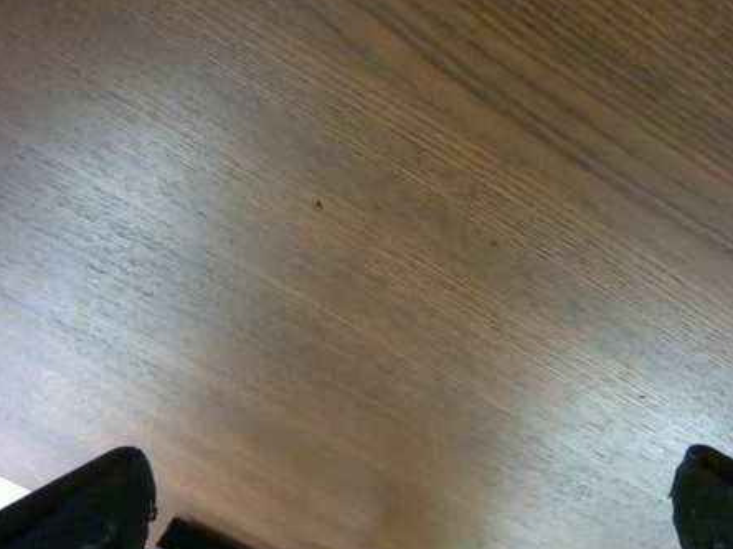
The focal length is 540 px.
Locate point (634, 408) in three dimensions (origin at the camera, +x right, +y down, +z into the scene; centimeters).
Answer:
(11.1, 5.5, 21.0)

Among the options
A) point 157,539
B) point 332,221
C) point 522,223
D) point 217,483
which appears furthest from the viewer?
point 157,539

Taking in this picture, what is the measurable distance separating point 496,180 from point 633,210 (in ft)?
0.152

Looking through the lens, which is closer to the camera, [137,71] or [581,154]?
[581,154]

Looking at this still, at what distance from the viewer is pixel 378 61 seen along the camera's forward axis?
0.171m

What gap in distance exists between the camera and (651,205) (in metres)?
0.167

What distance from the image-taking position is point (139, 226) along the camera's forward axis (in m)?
0.236

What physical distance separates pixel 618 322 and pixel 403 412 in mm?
106

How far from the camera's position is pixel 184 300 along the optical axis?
0.825 ft

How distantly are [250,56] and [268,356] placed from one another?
0.132 m

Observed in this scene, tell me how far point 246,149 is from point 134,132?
0.151 feet

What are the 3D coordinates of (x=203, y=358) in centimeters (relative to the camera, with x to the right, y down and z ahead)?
(-7.8, 4.1, 26.8)

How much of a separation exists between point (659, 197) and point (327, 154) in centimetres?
11.3

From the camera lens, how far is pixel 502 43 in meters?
0.157

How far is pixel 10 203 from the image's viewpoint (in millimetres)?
251

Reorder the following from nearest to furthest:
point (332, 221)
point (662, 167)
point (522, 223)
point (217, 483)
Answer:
point (662, 167), point (522, 223), point (332, 221), point (217, 483)

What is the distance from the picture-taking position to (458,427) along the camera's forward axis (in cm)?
24.4

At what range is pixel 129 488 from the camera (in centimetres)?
9.1

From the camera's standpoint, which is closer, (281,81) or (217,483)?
(281,81)

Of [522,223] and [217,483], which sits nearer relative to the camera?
[522,223]

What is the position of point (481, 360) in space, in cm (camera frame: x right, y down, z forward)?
(4.8, 3.6, 22.0)

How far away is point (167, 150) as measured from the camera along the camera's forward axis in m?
0.212

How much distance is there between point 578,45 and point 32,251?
0.816ft
